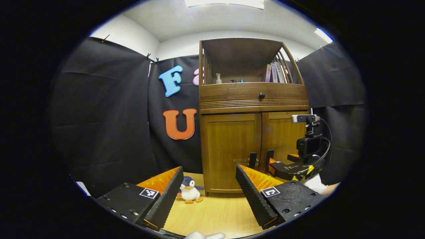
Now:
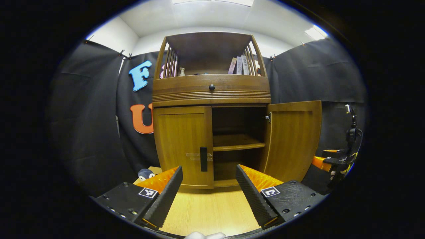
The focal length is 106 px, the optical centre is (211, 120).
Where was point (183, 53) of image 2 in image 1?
[217, 58]
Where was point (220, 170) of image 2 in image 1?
hidden
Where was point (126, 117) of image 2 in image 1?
[158, 123]
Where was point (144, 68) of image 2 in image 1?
[176, 73]
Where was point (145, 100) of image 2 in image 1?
[179, 106]
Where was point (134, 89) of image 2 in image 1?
[166, 95]
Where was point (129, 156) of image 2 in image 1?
[159, 161]
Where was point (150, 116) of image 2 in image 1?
[185, 122]
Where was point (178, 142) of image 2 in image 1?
[227, 149]
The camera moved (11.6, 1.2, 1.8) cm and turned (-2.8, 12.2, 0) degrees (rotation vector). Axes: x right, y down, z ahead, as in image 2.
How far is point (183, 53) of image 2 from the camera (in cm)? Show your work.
Same point in image 1: (217, 58)
Lens distortion: too large to triangulate
Depth by eye ~ 63.0 cm
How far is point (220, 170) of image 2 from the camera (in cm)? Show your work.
Same point in image 1: hidden, so can't triangulate
Depth by eye ~ 64.4 cm
